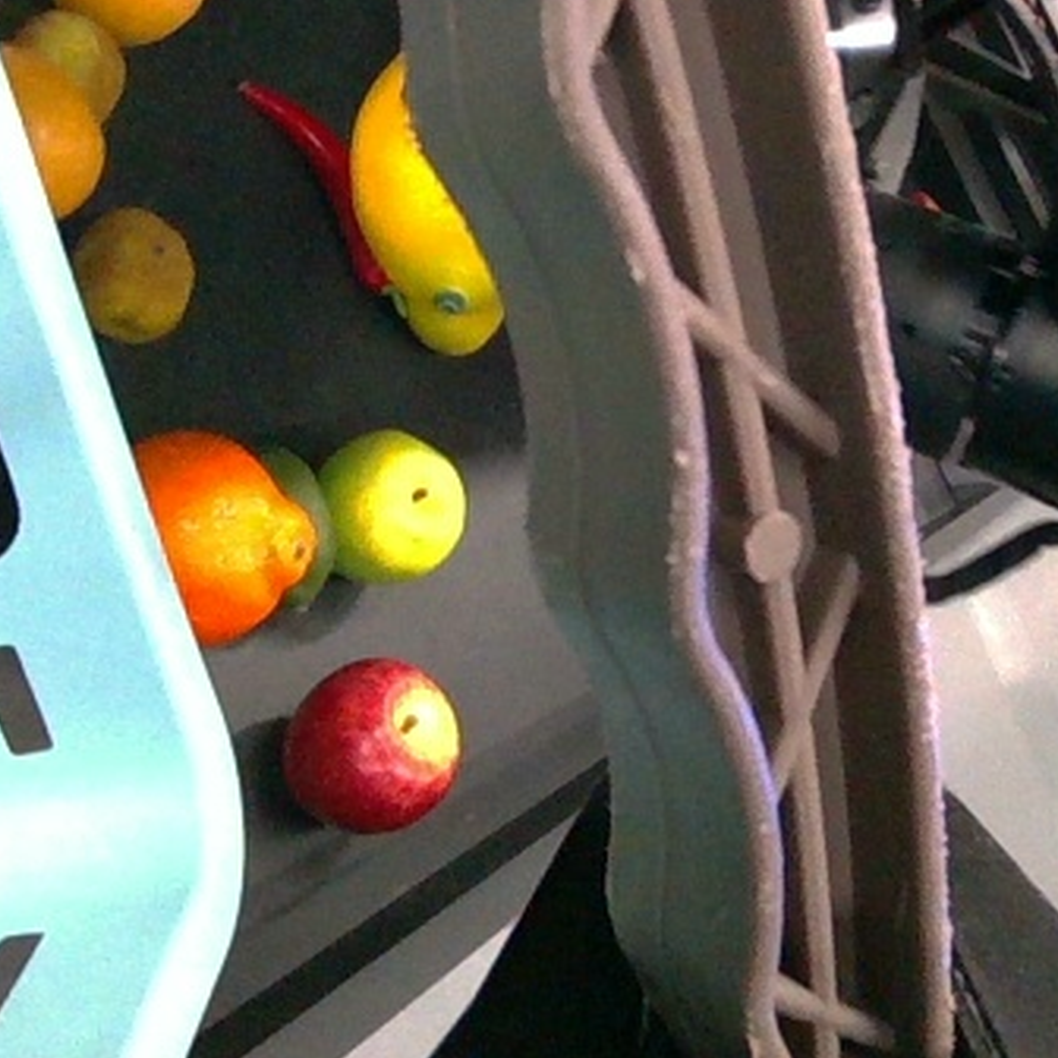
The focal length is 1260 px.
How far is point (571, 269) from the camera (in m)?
0.06
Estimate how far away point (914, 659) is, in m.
0.07
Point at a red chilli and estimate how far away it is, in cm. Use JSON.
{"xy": [313, 140], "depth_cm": 73.3}
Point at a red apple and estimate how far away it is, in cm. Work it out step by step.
Location: (369, 747)
Endpoints: (284, 746), (458, 746)
Apparent span = 458 - 284 = 174 px
Physical span: about 7.7 cm
Depth = focal length * physical span / apparent span = 1260 * 7.7 / 174 = 55.8 cm
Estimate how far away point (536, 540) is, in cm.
6.7
